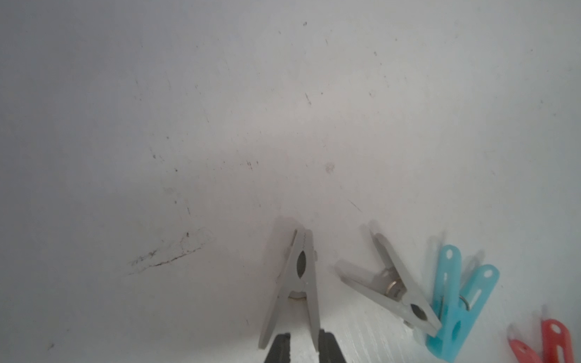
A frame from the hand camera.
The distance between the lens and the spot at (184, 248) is 11.8 cm.
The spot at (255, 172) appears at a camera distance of 13.0 cm.
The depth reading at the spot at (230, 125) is 13.3 cm.
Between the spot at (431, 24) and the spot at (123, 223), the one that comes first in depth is the spot at (123, 223).
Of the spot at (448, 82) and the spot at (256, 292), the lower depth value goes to the spot at (256, 292).
